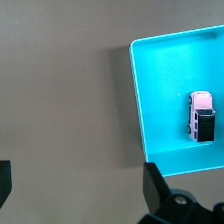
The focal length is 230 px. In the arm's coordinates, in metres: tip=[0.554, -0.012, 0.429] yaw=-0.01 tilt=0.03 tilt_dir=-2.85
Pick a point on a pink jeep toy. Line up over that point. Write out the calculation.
Pink jeep toy: pixel (201, 116)
Where the gripper would land: (92, 88)
Offset right in the picture ~ 0.252 m
Offset up in the picture ~ -0.059 m
Picture right, in the arm's axes = (cos(yaw), sin(yaw)) = (cos(-0.01), sin(-0.01)) = (1.000, -0.010)
Picture up, in the arm's axes = (-sin(yaw), cos(yaw)) = (0.010, 1.000)
Move = offset right * picture right + offset up * picture up = 0.252 * (1.000, -0.010) + (-0.059) * (0.010, 1.000) = (0.251, -0.062) m
New position = tip + move = (0.554, -0.012) + (0.251, -0.062) = (0.805, -0.074) m
Distance to move = sqrt(0.251**2 + (-0.062)**2) = 0.259 m
Lined up to begin with (within 0.02 m)? 0.259 >= 0.02, so no
